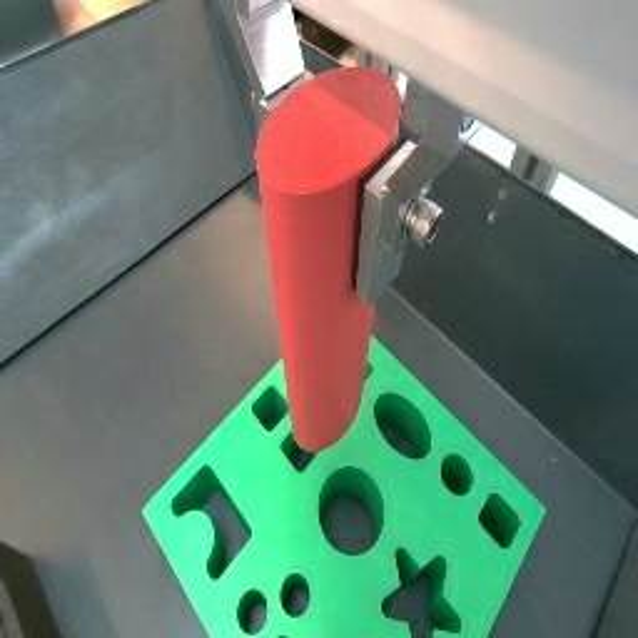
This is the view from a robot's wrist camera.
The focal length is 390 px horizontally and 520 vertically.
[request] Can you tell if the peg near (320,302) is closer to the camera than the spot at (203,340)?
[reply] yep
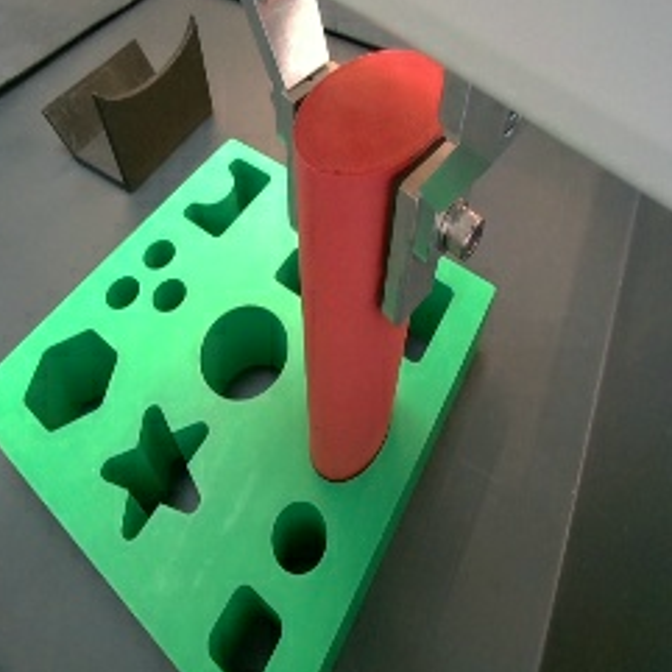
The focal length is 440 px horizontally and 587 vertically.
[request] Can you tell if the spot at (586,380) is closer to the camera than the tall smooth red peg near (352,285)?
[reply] nope
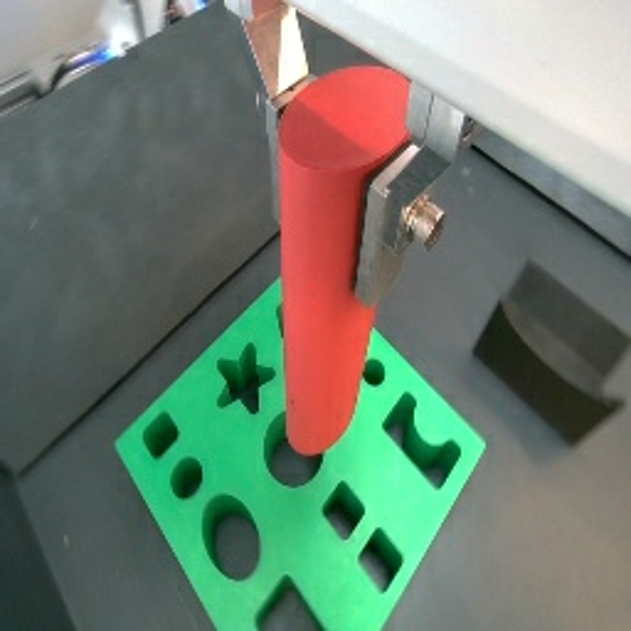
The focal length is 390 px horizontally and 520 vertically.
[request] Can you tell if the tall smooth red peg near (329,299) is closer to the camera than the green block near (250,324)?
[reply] yep
